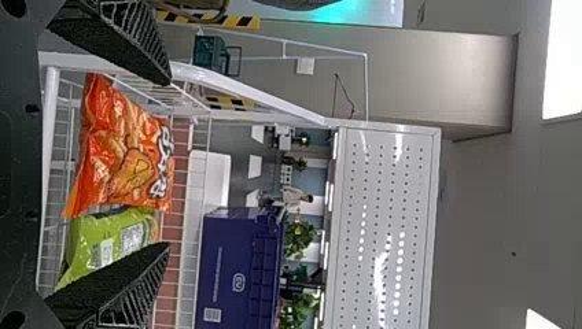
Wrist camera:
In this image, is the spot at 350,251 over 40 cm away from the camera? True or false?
true
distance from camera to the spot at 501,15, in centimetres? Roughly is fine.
249
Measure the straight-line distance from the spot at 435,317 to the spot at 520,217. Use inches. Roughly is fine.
59
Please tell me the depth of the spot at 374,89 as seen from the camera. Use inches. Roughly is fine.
87
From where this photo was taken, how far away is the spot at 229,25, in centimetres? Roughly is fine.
219
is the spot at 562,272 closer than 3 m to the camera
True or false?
true
